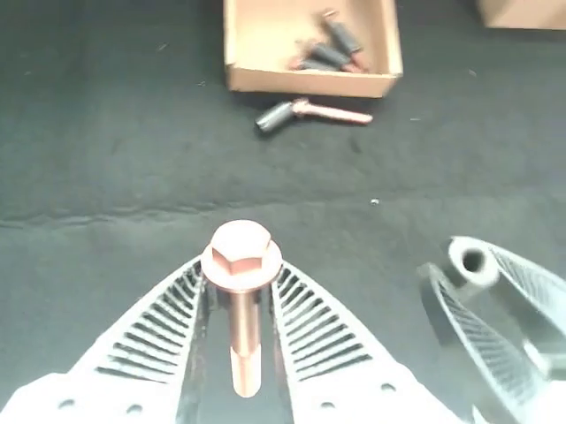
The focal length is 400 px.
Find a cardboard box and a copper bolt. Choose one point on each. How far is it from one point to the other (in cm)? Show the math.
Cardboard box: at (263, 30), depth ≈ 41.4 cm
Copper bolt: at (303, 108), depth ≈ 38.7 cm
Offset in the image plane ≈ 9.6 cm
Depth offset = 41.4 - 38.7 = 2.7 cm
Distance = √(offset in the image plane² + depth offset²) = √(9.6² + 2.7²) = 10.0 cm
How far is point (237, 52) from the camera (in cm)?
40.1
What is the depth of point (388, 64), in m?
0.386
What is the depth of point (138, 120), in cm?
37.5
